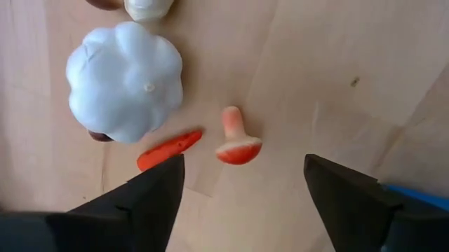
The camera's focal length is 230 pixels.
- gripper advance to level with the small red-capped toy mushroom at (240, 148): 0.024 m
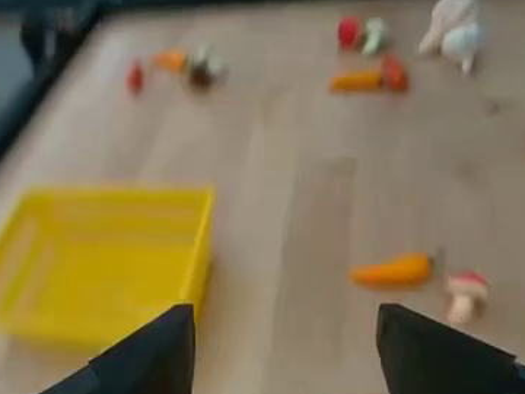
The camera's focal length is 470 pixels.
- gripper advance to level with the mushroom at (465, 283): 0.164 m
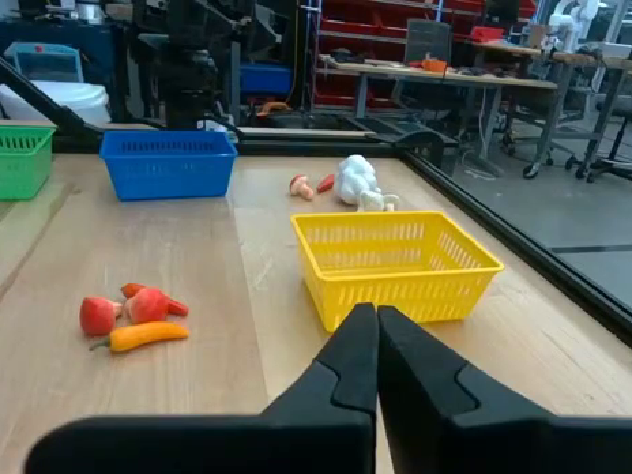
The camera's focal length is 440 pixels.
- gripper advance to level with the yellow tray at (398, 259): 0.303 m
